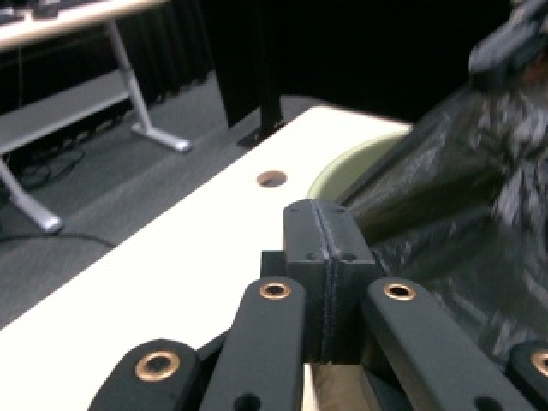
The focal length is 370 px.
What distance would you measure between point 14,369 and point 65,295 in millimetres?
91

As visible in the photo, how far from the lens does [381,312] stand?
0.218 feet

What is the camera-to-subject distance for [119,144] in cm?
209.9

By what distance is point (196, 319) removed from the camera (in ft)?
1.310

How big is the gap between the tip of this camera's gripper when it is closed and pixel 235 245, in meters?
0.372

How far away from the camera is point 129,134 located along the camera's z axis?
2.183 metres

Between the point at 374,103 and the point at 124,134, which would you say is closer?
the point at 374,103

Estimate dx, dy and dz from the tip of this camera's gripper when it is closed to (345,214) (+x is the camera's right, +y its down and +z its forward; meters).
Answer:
(0.010, -0.003, 0.003)

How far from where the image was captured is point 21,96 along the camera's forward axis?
1.867 m

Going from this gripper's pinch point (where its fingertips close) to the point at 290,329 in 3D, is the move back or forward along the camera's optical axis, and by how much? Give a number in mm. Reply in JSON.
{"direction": "back", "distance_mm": 51}

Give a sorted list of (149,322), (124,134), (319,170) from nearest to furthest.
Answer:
(149,322) → (319,170) → (124,134)

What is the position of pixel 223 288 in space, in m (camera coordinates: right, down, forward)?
(-0.058, 0.095, 0.426)

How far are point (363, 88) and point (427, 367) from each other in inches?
62.19

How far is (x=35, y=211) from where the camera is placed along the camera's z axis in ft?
5.420

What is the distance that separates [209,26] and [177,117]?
0.928 m

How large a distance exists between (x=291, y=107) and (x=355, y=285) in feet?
6.440

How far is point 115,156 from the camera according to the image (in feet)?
6.569

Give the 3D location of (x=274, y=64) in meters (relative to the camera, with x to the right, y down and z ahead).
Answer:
(0.005, -0.641, 1.680)

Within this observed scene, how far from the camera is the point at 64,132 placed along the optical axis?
216.8 centimetres

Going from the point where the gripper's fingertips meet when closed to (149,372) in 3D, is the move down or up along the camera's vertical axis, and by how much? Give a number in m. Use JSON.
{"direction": "down", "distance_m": 0.019}

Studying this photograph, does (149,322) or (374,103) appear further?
(374,103)

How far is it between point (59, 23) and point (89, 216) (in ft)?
2.508

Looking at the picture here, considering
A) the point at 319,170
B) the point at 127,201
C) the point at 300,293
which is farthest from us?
the point at 127,201

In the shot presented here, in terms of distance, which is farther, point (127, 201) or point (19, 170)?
point (19, 170)

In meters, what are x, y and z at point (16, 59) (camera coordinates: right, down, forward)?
(-1.246, -0.709, 1.795)

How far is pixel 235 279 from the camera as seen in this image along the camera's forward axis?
1.425ft

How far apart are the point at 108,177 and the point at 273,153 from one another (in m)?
1.465
